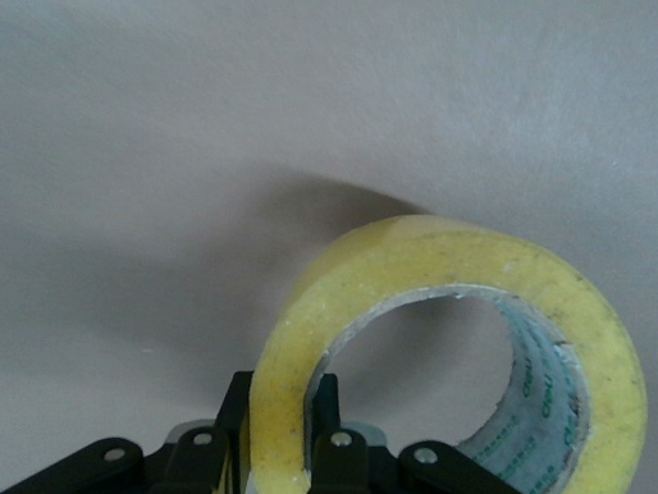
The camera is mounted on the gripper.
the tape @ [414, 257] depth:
134 millimetres
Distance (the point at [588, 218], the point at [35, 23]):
226 millimetres
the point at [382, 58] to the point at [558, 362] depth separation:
34 millimetres
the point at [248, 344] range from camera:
212 millimetres
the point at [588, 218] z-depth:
212 millimetres
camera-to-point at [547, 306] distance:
137 millimetres
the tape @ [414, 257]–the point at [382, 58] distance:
87 millimetres
